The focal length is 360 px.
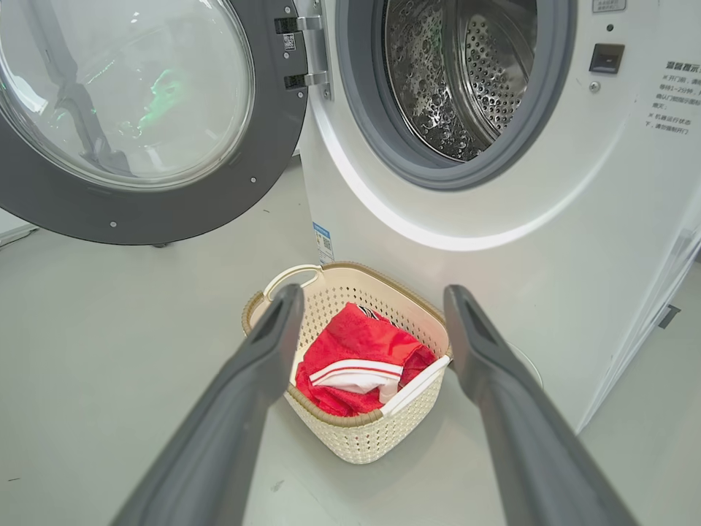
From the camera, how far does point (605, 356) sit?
35.7cm

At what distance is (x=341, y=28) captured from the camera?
47.7 cm

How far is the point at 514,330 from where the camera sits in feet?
1.398

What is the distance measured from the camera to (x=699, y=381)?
1.706 ft

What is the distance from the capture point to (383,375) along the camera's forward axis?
42.7cm

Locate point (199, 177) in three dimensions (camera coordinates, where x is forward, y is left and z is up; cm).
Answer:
(48.4, 19.8, 11.2)

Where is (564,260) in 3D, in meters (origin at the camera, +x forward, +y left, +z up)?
(0.350, -0.210, 0.003)

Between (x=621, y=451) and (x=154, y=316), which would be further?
(x=154, y=316)

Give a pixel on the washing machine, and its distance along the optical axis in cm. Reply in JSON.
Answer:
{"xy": [549, 218], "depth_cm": 34.7}

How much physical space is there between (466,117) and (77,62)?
423 millimetres

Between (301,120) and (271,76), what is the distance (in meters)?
0.070

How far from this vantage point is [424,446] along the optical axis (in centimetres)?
46.5

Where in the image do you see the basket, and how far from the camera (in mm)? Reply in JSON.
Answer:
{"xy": [359, 438], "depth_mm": 372}

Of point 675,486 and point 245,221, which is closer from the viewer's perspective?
point 675,486

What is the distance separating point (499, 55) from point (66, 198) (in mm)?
506

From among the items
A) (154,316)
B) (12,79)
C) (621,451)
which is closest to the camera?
(12,79)

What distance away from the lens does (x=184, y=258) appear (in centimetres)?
93.6

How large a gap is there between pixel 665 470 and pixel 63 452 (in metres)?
0.807

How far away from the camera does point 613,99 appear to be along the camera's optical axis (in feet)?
0.941
